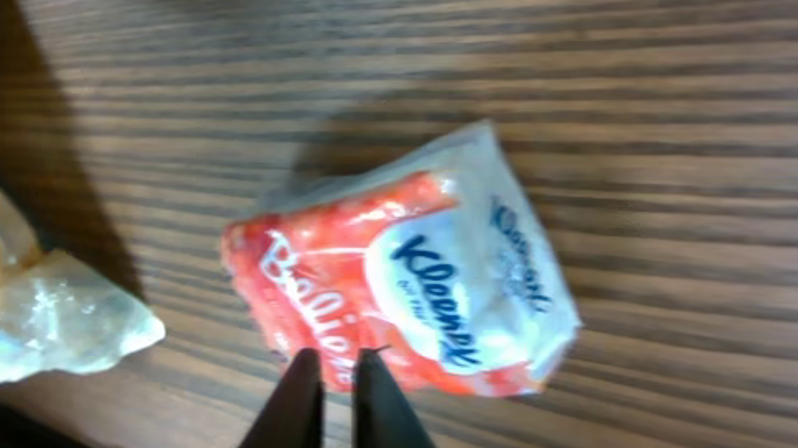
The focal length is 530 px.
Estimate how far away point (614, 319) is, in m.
0.119
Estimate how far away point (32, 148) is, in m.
0.204
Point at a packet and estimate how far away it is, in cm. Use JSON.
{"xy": [396, 260], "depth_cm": 9.8}
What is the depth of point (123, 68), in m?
0.161
